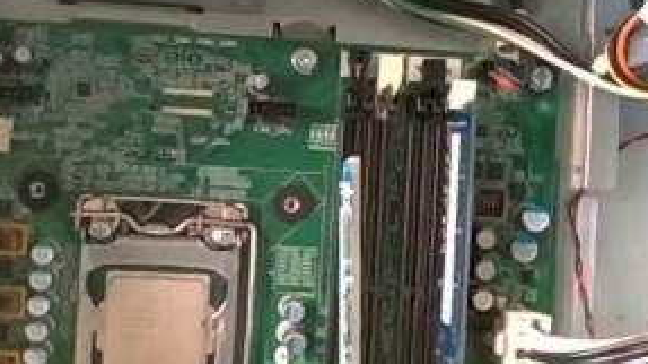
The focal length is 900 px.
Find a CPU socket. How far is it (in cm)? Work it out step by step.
Pixel: (170, 263)
Edges: (76, 319), (250, 321)
Span in pixels = √((250 - 76)² + (321 - 319)²) = 174 px
True span ≈ 5.0 cm
Depth = focal length × true span / span in pixels = 900 × 5.0 / 174 = 25.9 cm
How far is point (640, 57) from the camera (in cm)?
24.9
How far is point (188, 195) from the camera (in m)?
0.268
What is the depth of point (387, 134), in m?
0.267
